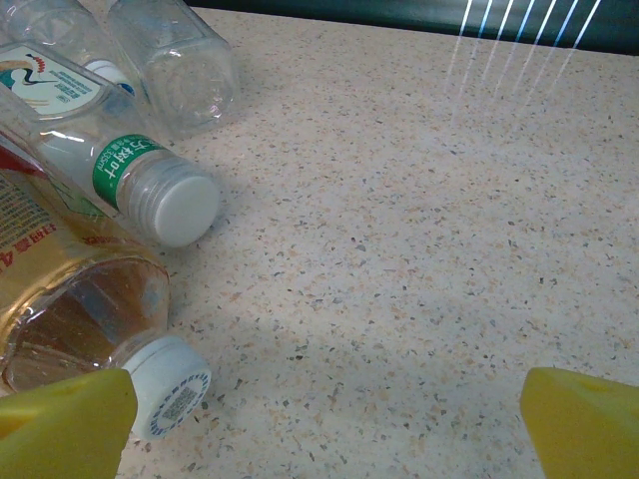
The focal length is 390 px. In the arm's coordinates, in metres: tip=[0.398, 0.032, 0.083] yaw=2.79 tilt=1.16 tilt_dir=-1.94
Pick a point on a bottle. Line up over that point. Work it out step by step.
Bottle: at (85, 289)
Where the gripper would land: (318, 456)
Gap right in the picture ≈ -0.077 m
Gap up in the picture ≈ 0.037 m
Picture right, in the arm's axes = (cos(yaw), sin(yaw)) = (cos(2.79), sin(2.79)) = (-0.939, 0.344)
Picture up, in the arm's axes = (-sin(yaw), cos(yaw)) = (-0.344, -0.939)
Move = gap right × picture right + gap up × picture up = -0.077 × (-0.939, 0.344) + 0.037 × (-0.344, -0.939) = (0.060, -0.061) m
Goal = tip + move = (0.398, 0.032) + (0.060, -0.061) = (0.458, -0.029) m
Length of the move = √(0.060² + (-0.061)²) = 0.086 m
Already lined up (within 0.02 m)? 0.086 ≥ 0.02, so no
